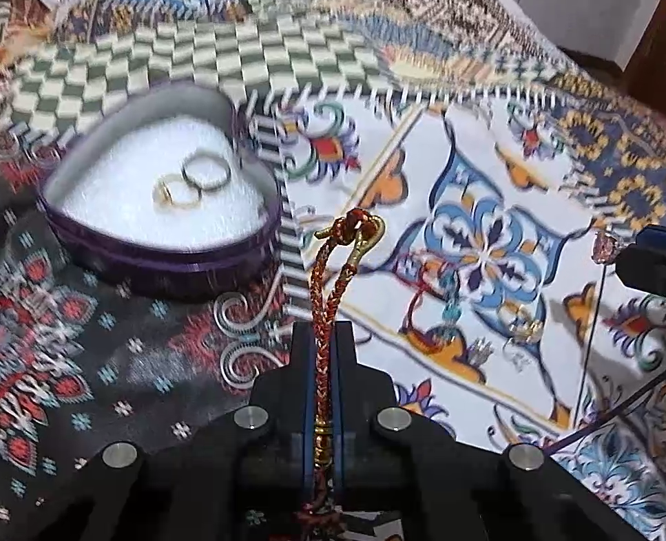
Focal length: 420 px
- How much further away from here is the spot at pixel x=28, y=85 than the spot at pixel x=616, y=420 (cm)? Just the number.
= 3.4
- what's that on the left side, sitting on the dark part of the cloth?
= an open purple heart-shaped box with rings in it
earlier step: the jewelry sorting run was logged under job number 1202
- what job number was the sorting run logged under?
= job number 1202
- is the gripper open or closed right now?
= it's closed, pinching a braided cord.
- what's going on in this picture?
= a black gripper is holding a braided red and gold cord over a colorful patterned cloth, with some jewelry and a heart-shaped box nearby.
